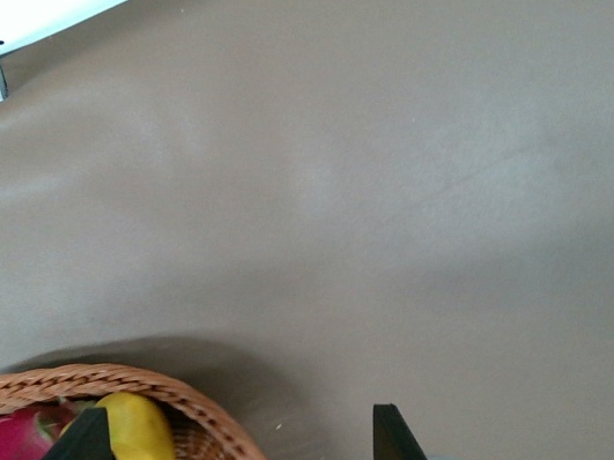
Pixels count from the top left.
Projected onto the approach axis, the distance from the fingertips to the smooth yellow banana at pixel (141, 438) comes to 0.12 meters.
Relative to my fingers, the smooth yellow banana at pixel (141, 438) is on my left.
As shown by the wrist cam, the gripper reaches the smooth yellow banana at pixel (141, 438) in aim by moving down.
